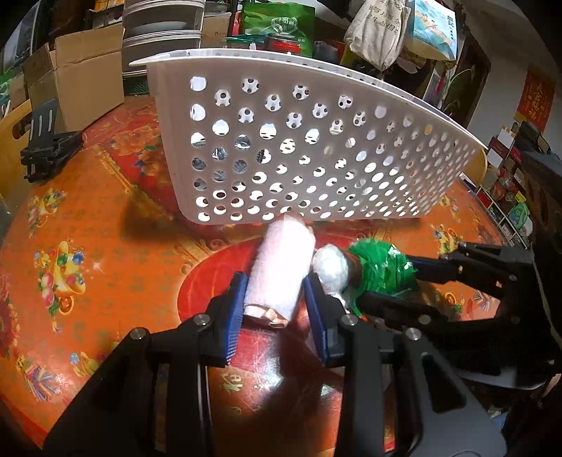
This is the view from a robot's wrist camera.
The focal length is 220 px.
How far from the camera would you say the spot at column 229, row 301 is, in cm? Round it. 9 centimetres
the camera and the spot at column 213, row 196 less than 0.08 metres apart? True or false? false
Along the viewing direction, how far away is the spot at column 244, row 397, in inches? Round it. 4 inches
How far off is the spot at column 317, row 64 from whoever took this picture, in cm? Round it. 25 centimetres
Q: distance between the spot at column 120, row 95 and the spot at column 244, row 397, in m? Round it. 0.65 metres
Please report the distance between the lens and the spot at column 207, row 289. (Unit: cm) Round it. 15 centimetres
